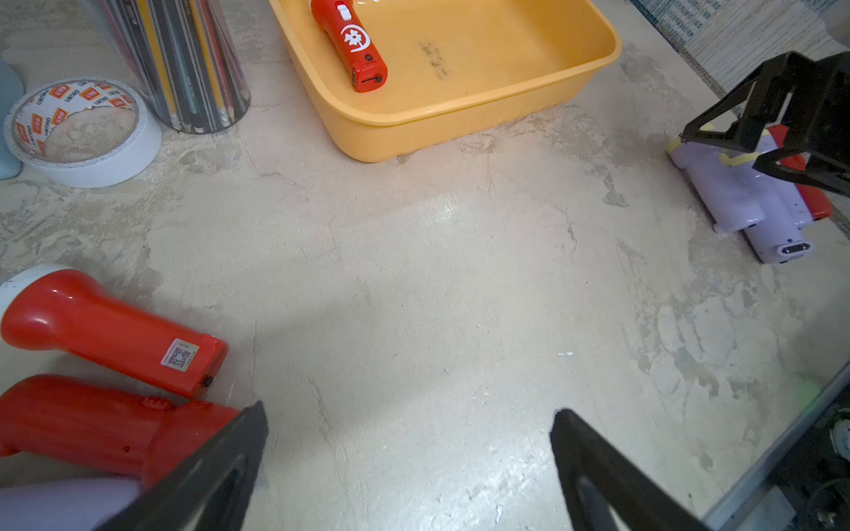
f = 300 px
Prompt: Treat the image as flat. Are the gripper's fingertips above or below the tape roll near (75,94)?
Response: below

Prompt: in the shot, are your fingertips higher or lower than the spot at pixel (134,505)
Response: higher

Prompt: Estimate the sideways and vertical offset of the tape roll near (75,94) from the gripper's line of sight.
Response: left: 289 millimeters, then up: 90 millimeters

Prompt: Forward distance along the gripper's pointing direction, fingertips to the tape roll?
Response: 223 millimeters

